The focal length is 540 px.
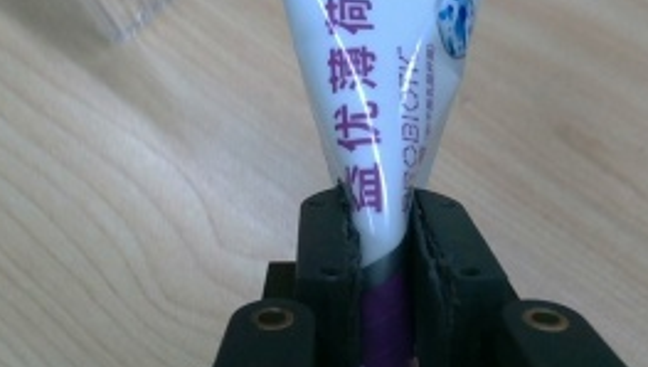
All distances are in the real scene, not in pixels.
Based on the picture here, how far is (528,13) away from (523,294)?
0.366 ft

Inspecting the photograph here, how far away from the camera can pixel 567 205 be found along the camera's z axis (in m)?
0.185

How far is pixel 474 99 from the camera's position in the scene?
0.200m

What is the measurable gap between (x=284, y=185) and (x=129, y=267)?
60 mm

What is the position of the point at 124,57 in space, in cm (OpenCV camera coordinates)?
(-7.8, -4.9, 21.2)

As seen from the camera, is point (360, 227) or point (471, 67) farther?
point (471, 67)

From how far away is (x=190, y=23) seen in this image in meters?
0.216

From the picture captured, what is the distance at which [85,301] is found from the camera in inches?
7.05

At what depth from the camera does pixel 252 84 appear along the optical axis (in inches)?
8.09

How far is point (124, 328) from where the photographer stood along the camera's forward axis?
0.176 meters

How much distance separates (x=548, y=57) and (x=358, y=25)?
0.148 m

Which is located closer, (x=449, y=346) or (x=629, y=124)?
(x=449, y=346)

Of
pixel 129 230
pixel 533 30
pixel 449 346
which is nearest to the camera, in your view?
pixel 449 346

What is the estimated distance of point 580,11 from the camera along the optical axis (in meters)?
0.212

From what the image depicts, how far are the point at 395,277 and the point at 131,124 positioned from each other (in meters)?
0.145

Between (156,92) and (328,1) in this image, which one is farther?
(156,92)

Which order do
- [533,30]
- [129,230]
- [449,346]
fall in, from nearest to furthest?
[449,346] < [129,230] < [533,30]

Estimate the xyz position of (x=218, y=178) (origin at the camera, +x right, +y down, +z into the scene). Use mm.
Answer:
(-38, -2, 193)

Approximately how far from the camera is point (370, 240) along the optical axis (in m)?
0.088

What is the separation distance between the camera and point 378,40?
8.3 centimetres

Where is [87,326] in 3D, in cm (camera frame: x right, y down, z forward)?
(-7.8, 4.7, 17.6)

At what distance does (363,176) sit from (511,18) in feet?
0.513
